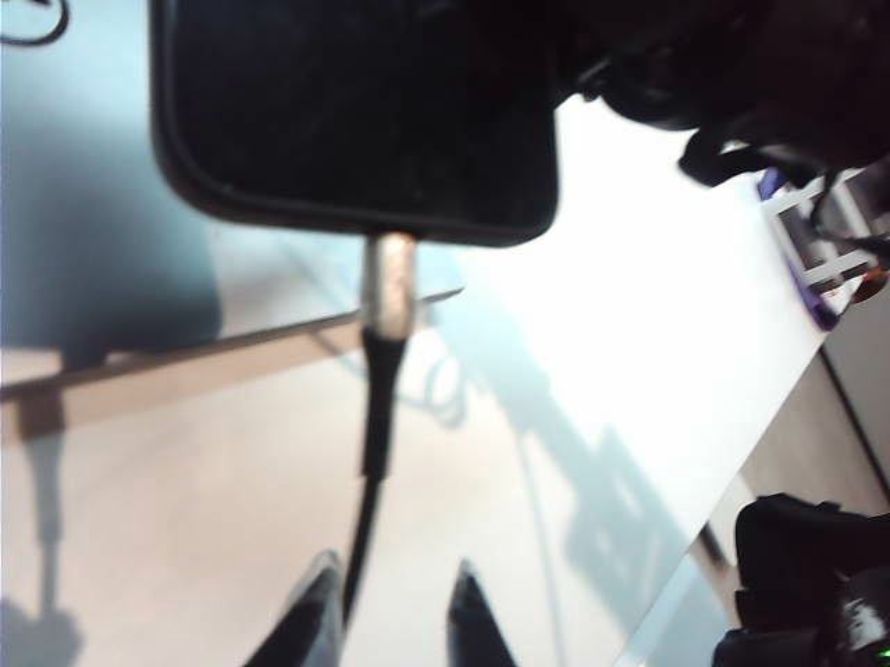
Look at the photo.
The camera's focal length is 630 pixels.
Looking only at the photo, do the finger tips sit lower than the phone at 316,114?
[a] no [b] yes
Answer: b
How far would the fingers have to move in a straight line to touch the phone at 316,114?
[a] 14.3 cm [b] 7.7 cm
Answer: b
